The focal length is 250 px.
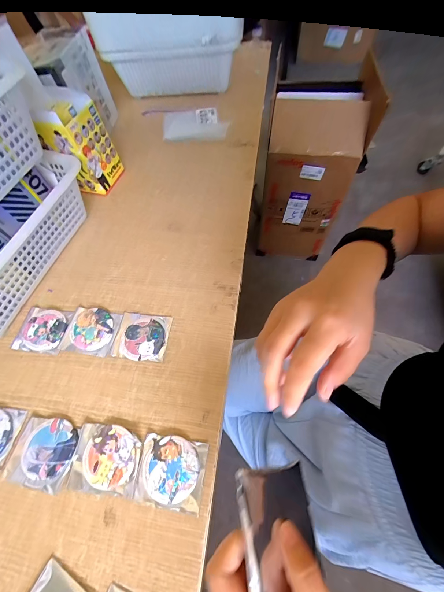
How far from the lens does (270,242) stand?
1204 mm

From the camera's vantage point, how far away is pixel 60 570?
0.25 meters

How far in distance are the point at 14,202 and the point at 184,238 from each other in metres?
0.27

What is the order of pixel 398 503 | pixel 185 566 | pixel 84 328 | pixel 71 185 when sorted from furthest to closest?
1. pixel 71 185
2. pixel 84 328
3. pixel 398 503
4. pixel 185 566

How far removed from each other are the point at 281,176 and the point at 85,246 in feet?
2.31

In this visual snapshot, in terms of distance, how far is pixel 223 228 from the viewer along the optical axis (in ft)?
1.53

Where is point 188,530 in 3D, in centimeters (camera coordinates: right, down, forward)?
(-3.6, 24.9, 26.4)

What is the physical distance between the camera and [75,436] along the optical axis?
1.015 ft

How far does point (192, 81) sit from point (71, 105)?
0.37m

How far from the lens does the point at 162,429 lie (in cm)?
31.0

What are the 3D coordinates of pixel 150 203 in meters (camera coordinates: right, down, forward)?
(-0.145, -0.189, 0.506)

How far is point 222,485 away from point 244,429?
1.959 feet

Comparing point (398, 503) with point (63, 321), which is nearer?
point (398, 503)

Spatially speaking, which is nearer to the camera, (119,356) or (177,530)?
(177,530)

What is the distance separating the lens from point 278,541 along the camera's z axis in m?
0.17

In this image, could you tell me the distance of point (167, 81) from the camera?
0.69 m

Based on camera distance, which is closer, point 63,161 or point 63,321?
point 63,321

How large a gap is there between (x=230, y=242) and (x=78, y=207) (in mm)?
283

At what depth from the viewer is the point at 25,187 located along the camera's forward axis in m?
0.40

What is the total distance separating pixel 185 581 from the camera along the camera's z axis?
246 mm

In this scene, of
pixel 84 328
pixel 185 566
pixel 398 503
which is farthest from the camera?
pixel 84 328

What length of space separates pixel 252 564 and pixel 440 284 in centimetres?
136.4

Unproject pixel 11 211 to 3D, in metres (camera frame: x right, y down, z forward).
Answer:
(-0.328, -0.131, 0.386)
